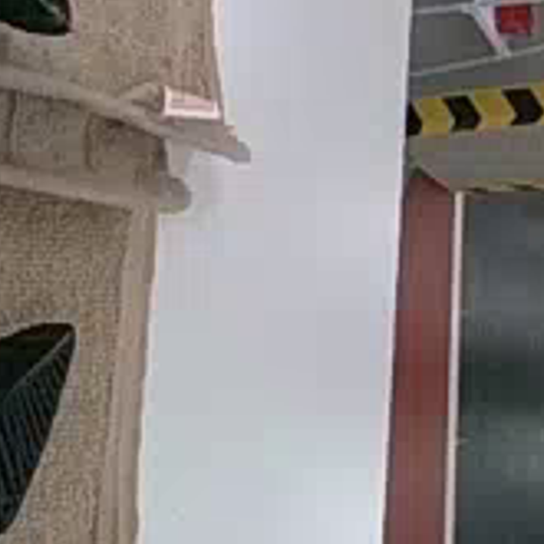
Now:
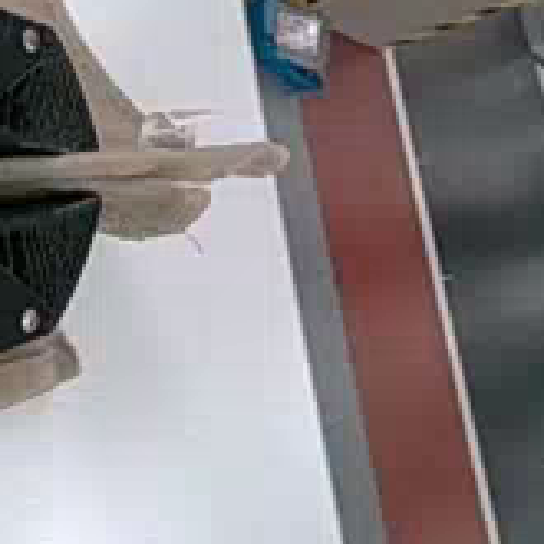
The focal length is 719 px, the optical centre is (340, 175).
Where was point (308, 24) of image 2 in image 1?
hidden
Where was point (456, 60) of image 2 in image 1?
[520, 211]
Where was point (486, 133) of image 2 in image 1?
[532, 291]
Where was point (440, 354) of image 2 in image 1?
[434, 523]
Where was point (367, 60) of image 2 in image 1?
[439, 200]
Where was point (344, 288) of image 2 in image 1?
hidden
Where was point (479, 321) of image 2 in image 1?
[482, 492]
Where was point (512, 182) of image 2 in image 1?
out of view
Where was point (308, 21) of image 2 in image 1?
hidden
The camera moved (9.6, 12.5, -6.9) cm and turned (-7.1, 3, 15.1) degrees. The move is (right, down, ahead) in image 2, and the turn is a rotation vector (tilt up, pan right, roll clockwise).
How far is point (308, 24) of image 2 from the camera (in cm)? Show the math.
Match in image 1: hidden, so can't triangulate
Estimated depth ≈ 220.2 cm
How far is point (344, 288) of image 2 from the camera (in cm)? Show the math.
Match in image 1: hidden, so can't triangulate
Estimated depth ≈ 241.4 cm
